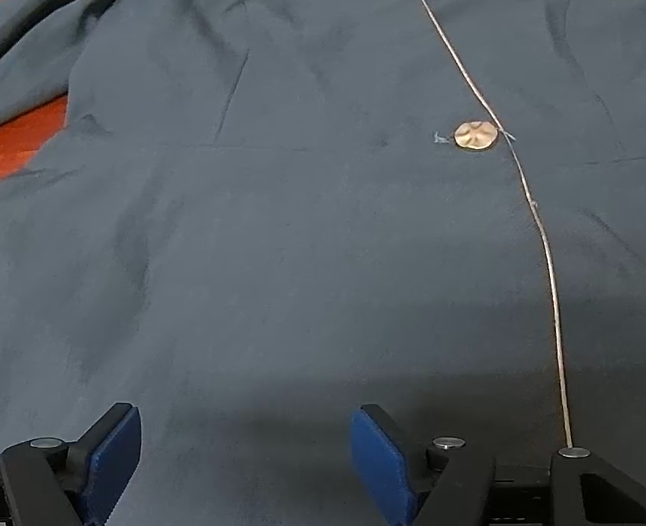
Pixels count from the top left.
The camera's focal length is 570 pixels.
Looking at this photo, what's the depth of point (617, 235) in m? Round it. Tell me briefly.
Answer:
Looks like 0.25 meters.
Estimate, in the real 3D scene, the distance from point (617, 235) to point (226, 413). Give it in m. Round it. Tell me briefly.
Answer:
It's about 0.19 meters.
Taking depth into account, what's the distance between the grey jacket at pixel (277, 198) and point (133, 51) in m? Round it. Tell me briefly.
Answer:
The distance is about 0.16 meters.
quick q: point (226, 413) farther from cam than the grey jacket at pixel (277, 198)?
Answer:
no
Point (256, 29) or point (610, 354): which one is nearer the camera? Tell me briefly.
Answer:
Point (610, 354) is in front.
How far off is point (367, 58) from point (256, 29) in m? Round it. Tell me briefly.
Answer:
It comes to 0.07 meters.
